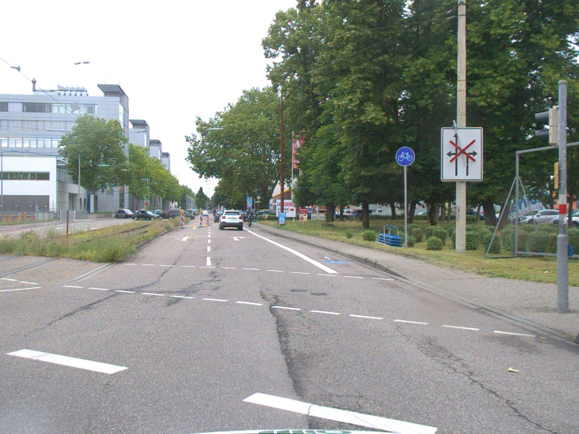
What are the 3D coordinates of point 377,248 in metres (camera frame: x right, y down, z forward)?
(2.97, 1.00, 19.82)

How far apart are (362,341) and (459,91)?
34.2 m

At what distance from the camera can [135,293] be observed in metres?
10.1

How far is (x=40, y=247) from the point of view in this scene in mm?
18895

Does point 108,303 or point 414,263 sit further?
point 414,263

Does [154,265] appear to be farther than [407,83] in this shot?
No

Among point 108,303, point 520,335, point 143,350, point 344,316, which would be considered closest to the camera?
point 143,350

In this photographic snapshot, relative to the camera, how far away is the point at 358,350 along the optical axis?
6.37 meters

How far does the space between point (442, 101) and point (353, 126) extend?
6.87 metres

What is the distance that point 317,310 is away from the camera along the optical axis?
8.80 metres

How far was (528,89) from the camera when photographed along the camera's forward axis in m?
34.6

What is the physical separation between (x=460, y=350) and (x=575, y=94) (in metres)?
29.7

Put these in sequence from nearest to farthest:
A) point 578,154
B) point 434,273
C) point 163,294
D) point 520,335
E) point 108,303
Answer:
point 520,335 → point 108,303 → point 163,294 → point 434,273 → point 578,154

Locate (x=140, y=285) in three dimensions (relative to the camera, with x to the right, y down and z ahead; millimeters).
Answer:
(-2862, 1258, 11148)

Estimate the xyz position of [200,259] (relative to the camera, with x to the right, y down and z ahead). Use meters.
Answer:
(-2.59, 1.18, 16.95)

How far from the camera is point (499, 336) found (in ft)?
23.6

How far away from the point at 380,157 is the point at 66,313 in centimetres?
3215

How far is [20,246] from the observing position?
1996 cm

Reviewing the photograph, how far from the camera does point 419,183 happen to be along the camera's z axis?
39.6 meters

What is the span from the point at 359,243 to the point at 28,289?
1367 centimetres

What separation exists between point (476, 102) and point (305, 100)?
26.9m

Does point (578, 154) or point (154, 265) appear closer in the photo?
point (154, 265)

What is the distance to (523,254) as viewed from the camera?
1718 centimetres
